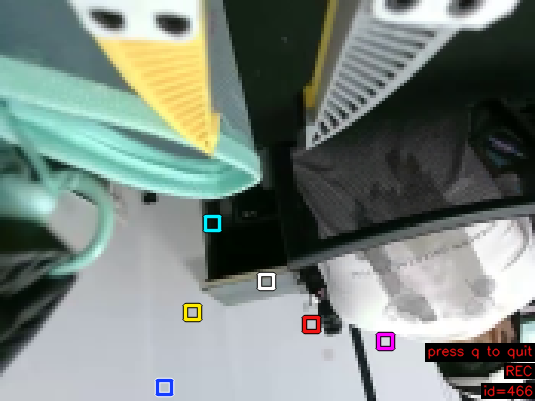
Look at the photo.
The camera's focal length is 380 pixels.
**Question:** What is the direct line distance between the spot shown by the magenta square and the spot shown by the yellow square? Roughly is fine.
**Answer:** 1.1 meters.

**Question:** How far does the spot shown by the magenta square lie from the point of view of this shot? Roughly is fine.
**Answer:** 2.0 meters.

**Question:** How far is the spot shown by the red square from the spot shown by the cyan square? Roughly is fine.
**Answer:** 0.8 meters.

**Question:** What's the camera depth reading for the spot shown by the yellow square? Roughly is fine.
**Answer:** 2.1 meters.

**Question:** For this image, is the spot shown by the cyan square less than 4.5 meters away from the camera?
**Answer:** Yes.

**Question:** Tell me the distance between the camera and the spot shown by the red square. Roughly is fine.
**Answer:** 2.2 meters.

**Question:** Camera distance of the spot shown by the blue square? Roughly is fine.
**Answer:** 1.8 meters.

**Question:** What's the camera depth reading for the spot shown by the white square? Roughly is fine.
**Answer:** 2.1 meters.

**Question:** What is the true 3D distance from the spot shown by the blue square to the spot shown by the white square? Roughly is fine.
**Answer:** 0.7 meters.

